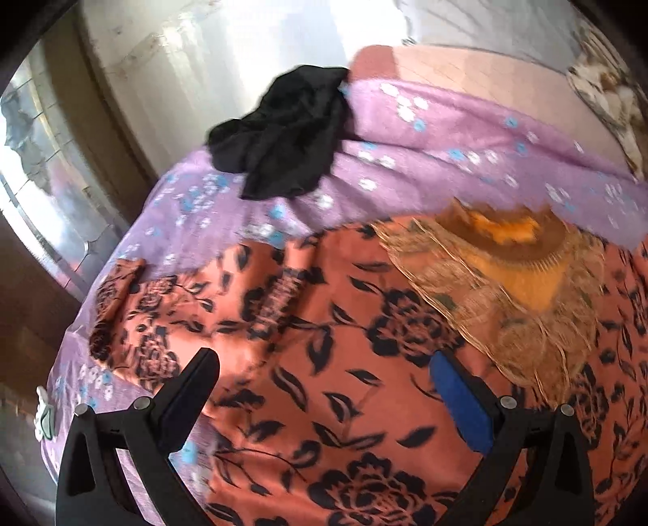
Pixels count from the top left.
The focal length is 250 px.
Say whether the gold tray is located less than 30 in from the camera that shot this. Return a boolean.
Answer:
Gold tray not found
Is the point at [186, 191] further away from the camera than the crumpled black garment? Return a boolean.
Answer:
True
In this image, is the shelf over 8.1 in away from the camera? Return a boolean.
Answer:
Not in the image
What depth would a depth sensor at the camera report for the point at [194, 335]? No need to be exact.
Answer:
8 in
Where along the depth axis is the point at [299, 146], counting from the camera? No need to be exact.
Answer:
14 in
